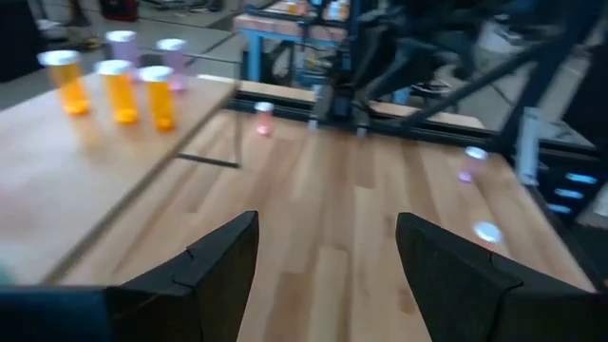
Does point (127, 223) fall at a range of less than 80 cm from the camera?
Yes
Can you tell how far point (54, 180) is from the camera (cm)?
24.5 cm
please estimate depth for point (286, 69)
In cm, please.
254.8 cm
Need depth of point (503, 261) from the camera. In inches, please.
2.8 in
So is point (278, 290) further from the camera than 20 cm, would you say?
Yes
